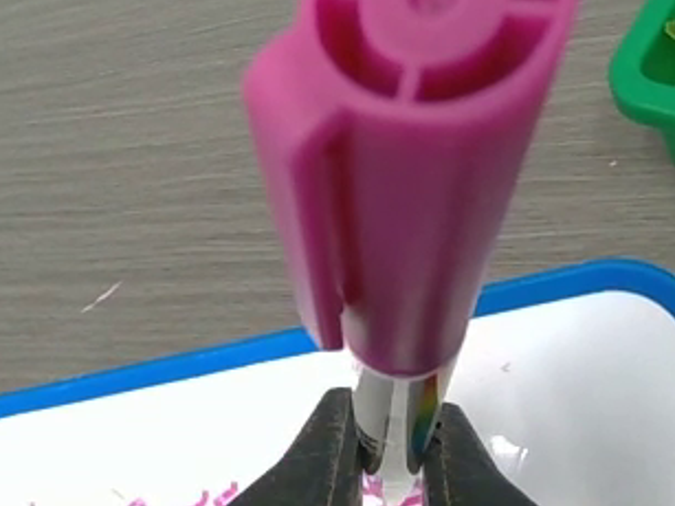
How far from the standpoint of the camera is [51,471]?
0.223 m

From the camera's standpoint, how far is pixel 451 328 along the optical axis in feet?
0.237

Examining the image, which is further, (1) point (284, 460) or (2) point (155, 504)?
(2) point (155, 504)

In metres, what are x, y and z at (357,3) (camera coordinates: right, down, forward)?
(0.001, -0.013, 0.046)

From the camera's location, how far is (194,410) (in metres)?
0.206

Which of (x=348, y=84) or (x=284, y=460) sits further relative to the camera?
(x=284, y=460)

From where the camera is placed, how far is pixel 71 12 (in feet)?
1.861

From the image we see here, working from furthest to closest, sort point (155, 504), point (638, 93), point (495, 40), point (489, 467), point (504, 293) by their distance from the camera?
1. point (638, 93)
2. point (155, 504)
3. point (504, 293)
4. point (489, 467)
5. point (495, 40)

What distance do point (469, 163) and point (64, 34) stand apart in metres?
0.557

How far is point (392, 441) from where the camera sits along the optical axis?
0.109 meters

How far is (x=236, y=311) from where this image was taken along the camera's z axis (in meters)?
0.397

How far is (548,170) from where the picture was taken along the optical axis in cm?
35.9

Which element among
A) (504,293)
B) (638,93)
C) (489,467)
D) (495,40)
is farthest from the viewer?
(638,93)

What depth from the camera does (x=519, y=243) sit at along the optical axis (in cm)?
34.8

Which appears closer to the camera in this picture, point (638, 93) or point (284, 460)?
point (284, 460)

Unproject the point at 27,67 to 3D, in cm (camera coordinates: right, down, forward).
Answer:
(-19.2, -11.4, 56.2)

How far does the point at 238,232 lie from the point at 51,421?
20.6cm

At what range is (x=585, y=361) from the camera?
173 millimetres

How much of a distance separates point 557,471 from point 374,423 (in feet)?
0.291

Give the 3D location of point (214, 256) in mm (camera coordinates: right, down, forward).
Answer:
(-58, 2, 418)

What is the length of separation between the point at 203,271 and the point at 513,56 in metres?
0.379

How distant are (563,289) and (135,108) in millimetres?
369

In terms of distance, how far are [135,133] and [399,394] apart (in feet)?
1.380
